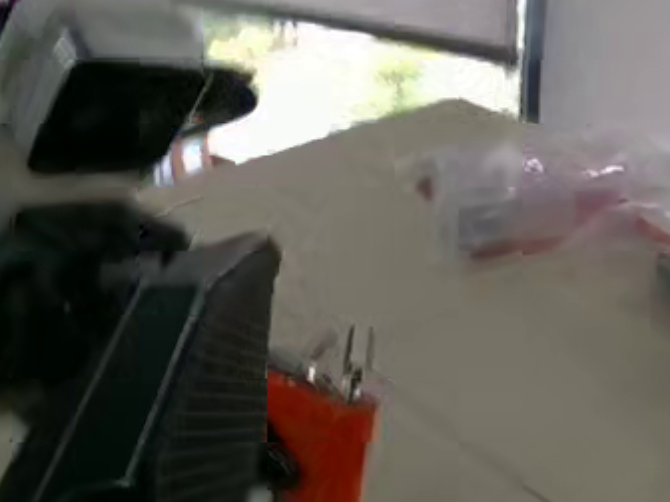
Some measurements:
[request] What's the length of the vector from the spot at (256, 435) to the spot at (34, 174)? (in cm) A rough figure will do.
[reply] 15
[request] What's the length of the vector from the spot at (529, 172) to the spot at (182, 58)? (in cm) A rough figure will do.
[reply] 43
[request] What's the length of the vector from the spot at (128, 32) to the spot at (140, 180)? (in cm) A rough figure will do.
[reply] 5
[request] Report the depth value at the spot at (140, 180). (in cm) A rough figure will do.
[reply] 23
